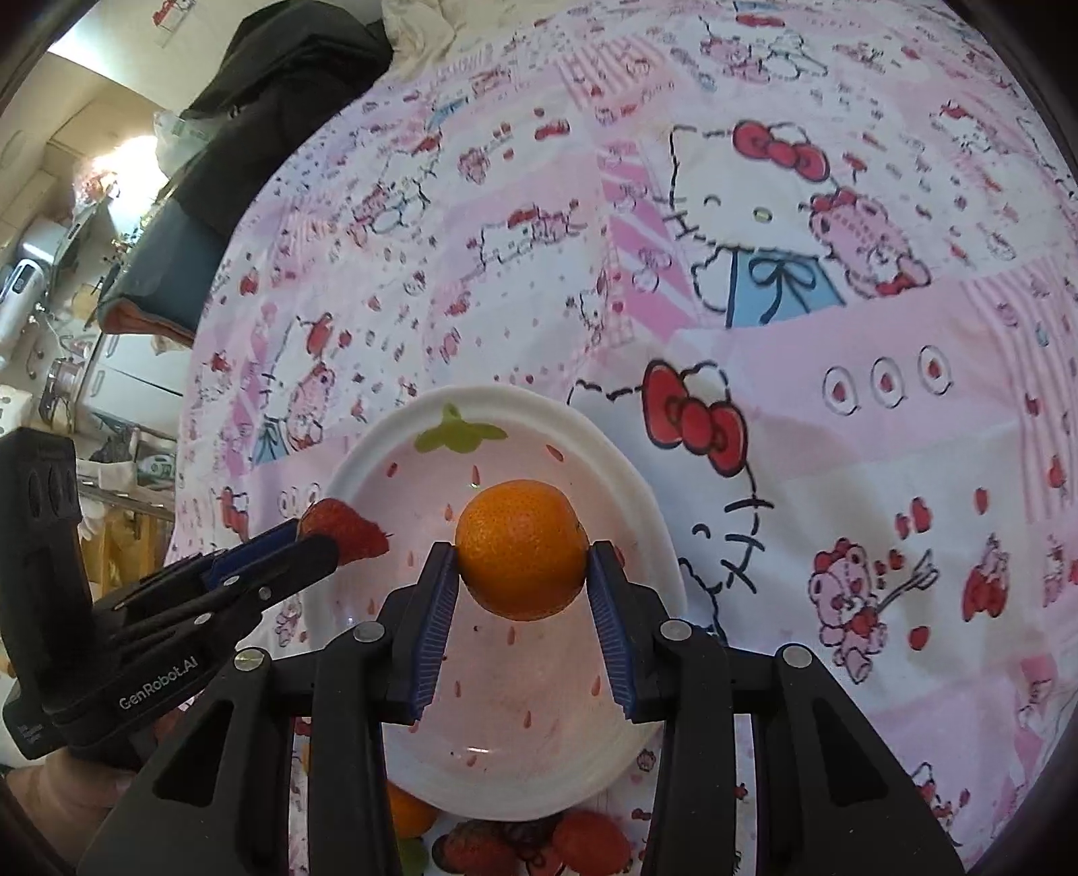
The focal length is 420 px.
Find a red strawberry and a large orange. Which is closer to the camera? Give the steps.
Red strawberry: pixel (361, 540), depth ~ 17.2 cm
Large orange: pixel (522, 540), depth ~ 11.3 cm
Comparison: 11.3 < 17.2
Answer: large orange
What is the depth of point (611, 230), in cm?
17.6
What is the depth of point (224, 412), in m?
0.301
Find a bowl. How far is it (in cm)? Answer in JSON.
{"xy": [522, 731], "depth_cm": 15.4}
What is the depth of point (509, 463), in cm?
18.6
